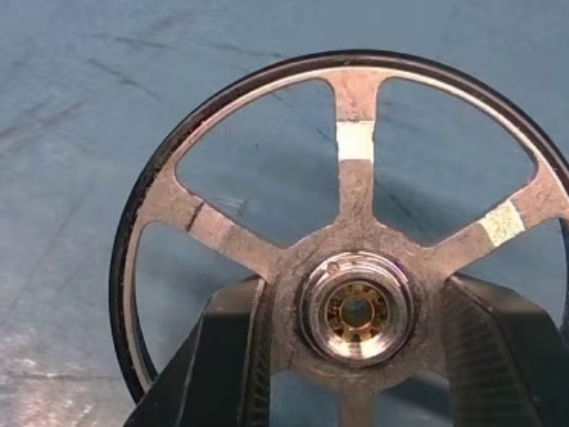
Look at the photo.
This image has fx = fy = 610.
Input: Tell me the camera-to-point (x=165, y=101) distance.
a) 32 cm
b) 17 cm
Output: b
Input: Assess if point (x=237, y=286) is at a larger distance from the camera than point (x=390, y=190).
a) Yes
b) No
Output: b
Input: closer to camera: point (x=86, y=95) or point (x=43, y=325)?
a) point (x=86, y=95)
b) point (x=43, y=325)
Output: b
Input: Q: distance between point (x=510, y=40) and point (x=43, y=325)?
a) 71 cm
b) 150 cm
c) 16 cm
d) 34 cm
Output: c
